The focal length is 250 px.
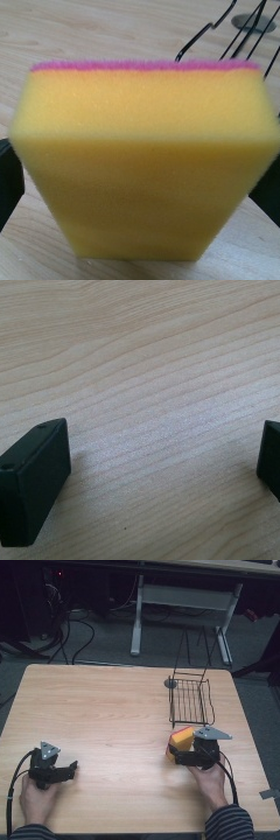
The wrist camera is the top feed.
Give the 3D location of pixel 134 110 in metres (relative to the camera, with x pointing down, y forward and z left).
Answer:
(-0.008, 0.067, 0.002)

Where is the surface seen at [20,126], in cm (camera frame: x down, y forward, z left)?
(-0.3, 5.8, 2.8)

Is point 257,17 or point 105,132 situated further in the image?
point 257,17

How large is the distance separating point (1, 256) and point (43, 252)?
0.03 metres

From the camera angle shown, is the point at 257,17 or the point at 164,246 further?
the point at 257,17

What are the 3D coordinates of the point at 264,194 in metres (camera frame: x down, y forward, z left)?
(0.018, 0.090, -0.042)

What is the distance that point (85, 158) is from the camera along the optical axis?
0.07m

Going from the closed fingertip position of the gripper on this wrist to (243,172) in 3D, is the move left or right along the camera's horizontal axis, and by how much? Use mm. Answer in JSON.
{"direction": "right", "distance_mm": 28}

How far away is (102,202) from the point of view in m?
0.09

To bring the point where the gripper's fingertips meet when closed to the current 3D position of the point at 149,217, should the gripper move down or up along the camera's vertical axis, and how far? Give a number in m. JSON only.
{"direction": "down", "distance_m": 0.023}

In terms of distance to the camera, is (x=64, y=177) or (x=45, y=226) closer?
(x=64, y=177)

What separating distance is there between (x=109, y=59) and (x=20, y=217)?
0.18 metres

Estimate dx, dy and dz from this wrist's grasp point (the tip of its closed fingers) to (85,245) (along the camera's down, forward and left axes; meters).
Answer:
(0.047, 0.014, 0.025)

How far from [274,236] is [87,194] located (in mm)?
127

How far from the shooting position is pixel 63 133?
6.2 centimetres

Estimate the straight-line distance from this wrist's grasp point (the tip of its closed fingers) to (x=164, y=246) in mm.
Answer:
49

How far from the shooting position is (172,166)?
7.1 centimetres

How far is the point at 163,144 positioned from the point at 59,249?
0.12m

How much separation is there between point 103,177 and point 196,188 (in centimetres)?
2.9

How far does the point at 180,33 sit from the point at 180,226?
10.00 inches

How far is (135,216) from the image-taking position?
0.318 ft

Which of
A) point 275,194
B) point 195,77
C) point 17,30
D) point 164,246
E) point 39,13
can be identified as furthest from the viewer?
point 39,13

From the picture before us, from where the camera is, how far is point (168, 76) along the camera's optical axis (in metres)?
0.06

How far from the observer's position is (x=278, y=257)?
149 millimetres

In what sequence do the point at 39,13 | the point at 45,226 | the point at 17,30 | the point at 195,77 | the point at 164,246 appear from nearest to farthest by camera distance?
the point at 195,77, the point at 164,246, the point at 45,226, the point at 17,30, the point at 39,13

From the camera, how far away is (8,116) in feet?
0.70

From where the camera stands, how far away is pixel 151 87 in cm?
7.2
